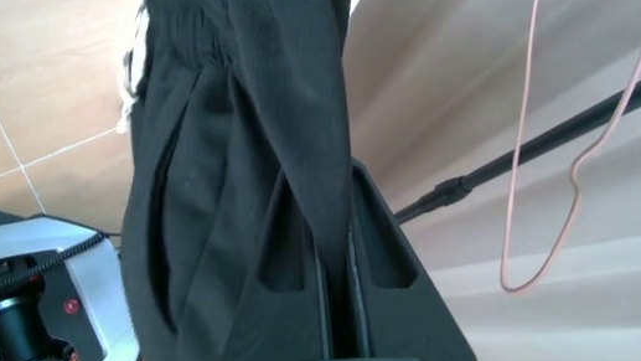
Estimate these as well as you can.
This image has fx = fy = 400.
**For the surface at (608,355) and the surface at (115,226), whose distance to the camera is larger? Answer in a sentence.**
Of the pair the surface at (608,355) and the surface at (115,226), the one farther out is the surface at (115,226).

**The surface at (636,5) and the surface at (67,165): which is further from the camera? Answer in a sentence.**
Of the surface at (636,5) and the surface at (67,165), the more distant from the viewpoint is the surface at (67,165).

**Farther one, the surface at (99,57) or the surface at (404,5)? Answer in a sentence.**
Of the pair the surface at (99,57) and the surface at (404,5), the one farther out is the surface at (99,57).

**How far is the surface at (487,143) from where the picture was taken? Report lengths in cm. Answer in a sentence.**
Along the camera's viewing axis, the surface at (487,143) is 75.6 cm out.

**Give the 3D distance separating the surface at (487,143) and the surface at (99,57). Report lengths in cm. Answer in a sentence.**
A straight line from the surface at (487,143) to the surface at (99,57) would be 121.9 cm long.

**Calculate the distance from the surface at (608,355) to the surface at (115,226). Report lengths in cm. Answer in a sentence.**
Taking depth into account, the surface at (608,355) and the surface at (115,226) are 120.0 cm apart.

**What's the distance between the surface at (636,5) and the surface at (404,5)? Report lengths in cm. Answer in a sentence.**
Taking depth into account, the surface at (636,5) and the surface at (404,5) are 38.1 cm apart.

